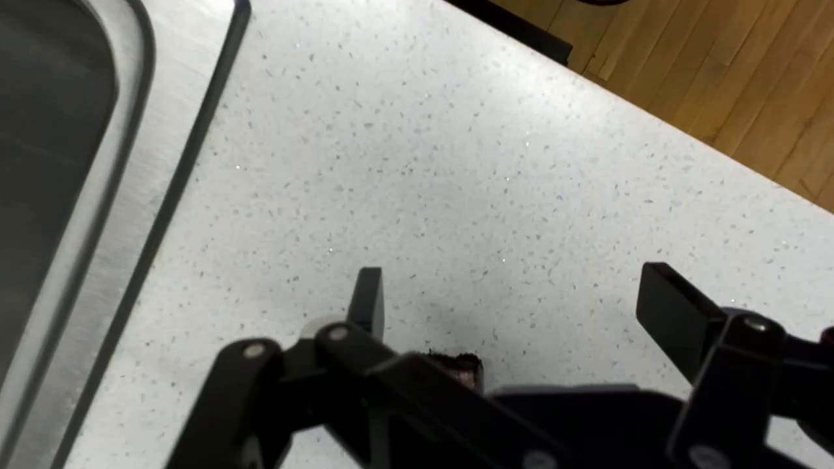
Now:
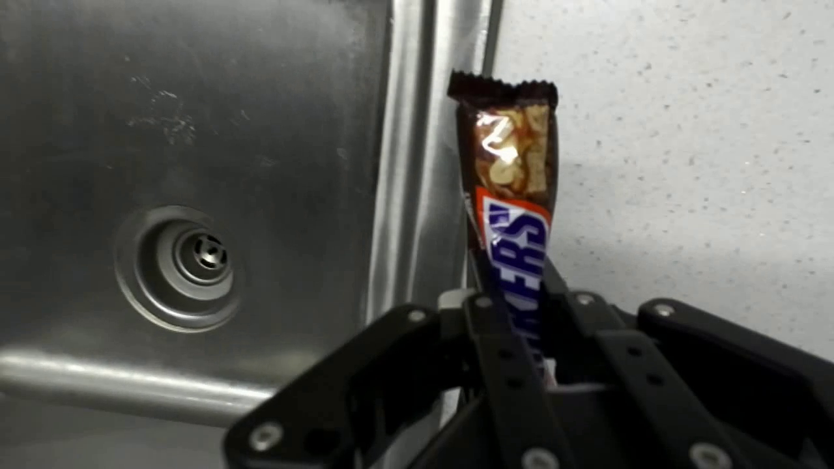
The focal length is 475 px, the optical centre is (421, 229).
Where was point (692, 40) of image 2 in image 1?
[334, 269]
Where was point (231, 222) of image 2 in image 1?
out of view
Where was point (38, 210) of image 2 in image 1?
out of view
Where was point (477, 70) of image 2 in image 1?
[145, 232]
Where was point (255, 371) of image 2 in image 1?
out of view
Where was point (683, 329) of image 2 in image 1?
on the gripper
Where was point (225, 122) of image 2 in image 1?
out of view
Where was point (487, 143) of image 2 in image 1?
out of view
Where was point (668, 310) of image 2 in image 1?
on the gripper
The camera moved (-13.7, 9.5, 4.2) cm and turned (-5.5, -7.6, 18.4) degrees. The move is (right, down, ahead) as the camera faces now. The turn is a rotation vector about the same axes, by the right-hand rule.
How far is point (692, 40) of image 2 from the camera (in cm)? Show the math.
Same point in image 1: (334, 269)
Lens distortion: small
Without the rotation = (334, 269) rotated by (5.5, 7.6, -18.4) degrees = (407, 239)
Parallax in x = 407 - 692 = -285 px
Pixels from centre = 407 - 421 = -14 px
Depth = (focal length · move right - pixels from centre · move ahead) / parallax = (475 · (-13.7) - (-14) · 4.2) / (-285) = (-6507.5 - (-58.8)) / (-285) = -6448.7 / (-285) = 22.6 cm
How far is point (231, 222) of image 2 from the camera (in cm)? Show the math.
Same point in image 1: out of view, so can't triangulate
Depth by eye ≈ 39.9 cm
